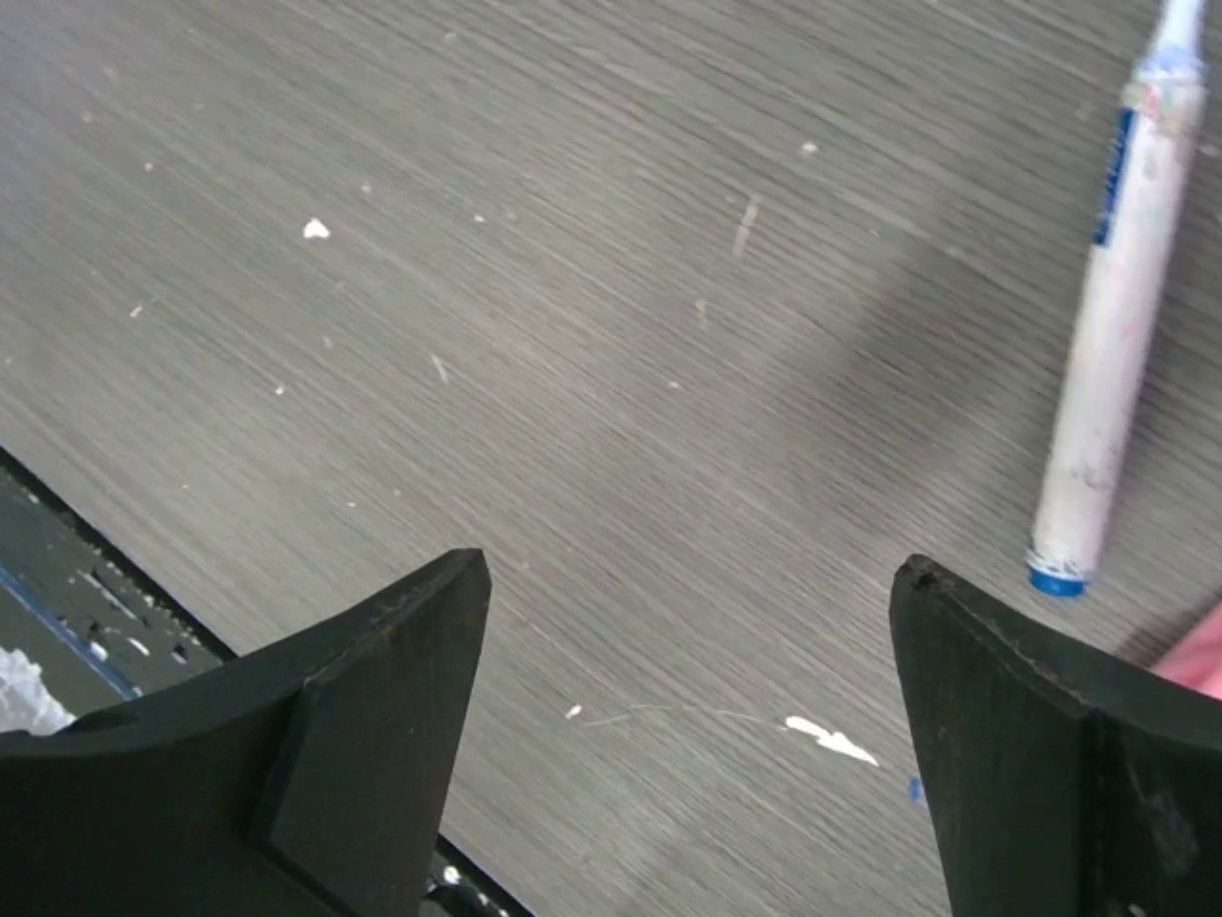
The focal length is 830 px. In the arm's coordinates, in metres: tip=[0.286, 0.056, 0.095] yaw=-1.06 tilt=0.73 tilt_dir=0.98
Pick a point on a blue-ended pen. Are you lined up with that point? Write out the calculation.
Blue-ended pen: pixel (1110, 348)
Where the gripper would land if lowered vertically: (804, 467)
Error right in the picture ~ 0.071 m
Error up in the picture ~ 0.037 m
Picture right, in the arm's axes = (cos(yaw), sin(yaw)) = (cos(-1.06), sin(-1.06)) = (0.489, -0.872)
Picture up, in the arm's axes = (-sin(yaw), cos(yaw)) = (0.872, 0.489)
Move = error right * picture right + error up * picture up = 0.071 * (0.489, -0.872) + 0.037 * (0.872, 0.489) = (0.067, -0.044) m
Goal = tip + move = (0.286, 0.056) + (0.067, -0.044) = (0.353, 0.012) m
Length of the move = sqrt(0.067**2 + (-0.044)**2) = 0.080 m
Lined up (within 0.02 m)? 0.080 >= 0.02, so no
